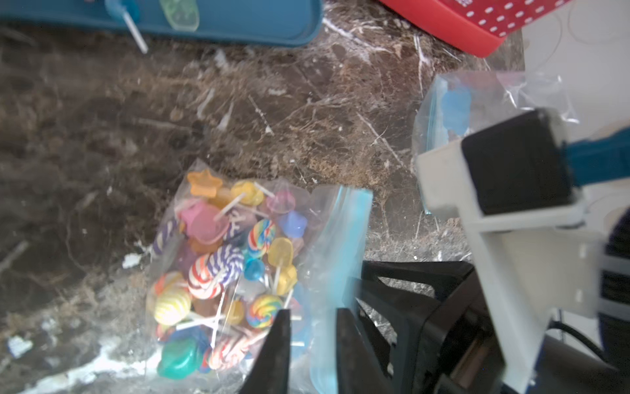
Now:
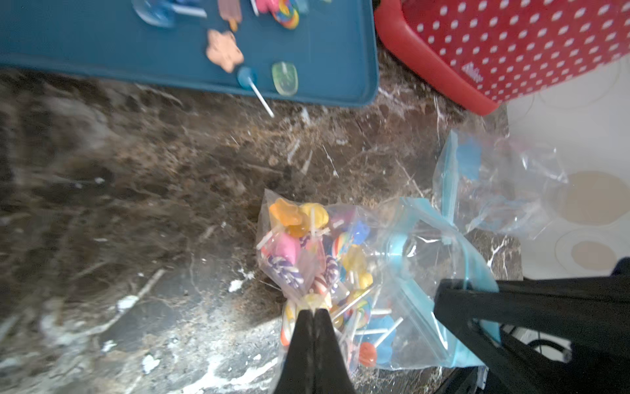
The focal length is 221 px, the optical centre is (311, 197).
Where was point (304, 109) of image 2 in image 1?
[219, 52]
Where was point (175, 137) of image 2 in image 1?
[30, 85]
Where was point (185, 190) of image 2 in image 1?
[51, 151]
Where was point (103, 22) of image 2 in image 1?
out of view
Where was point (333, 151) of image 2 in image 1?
[264, 103]
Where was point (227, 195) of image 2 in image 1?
[113, 156]
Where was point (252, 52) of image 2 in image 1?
out of view
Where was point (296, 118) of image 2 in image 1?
[208, 63]
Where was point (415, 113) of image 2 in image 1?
[386, 56]
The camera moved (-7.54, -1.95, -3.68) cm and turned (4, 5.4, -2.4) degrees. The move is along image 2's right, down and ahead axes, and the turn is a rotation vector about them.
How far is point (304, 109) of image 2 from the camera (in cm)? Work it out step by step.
Same point in image 1: (219, 52)
Lens distortion: small, but non-square pixels can throw off triangulation
Estimated depth ≈ 20.6 cm
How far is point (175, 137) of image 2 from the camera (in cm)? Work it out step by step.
Same point in image 1: (30, 85)
Lens distortion: small, but non-square pixels can throw off triangulation
Estimated depth ≈ 15.0 cm
